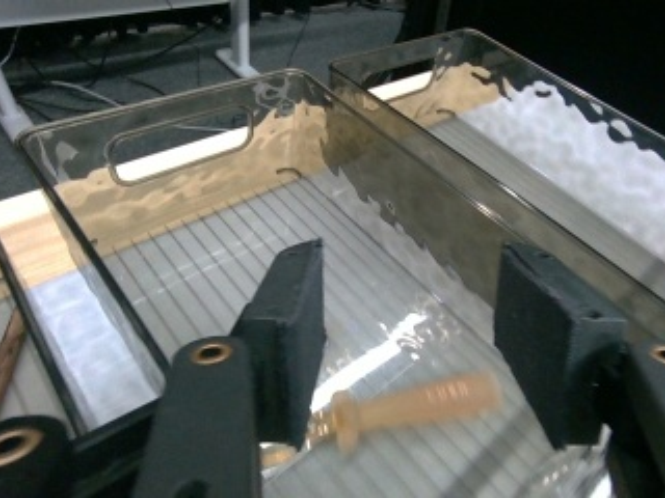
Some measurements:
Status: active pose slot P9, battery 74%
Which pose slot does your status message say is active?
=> Pose slot P9
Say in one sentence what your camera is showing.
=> Your black gripper fingers are open over a clear, smoky-tinted bin holding an item with a light tan handle, with another similar bin to the right.
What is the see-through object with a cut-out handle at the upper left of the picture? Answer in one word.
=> Bin
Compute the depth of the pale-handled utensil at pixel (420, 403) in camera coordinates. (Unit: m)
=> approximately 0.210 m
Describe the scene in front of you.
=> Two dark-tinted, see-through bins with cut-out handles sit side by side on a ridged grey surface. An object with a pale wooden-looking handle lies in the nearer bin, between the two black gripper fingers. Behind the bins there is a pale wooden strip, and loose cables lie on a dark floor.
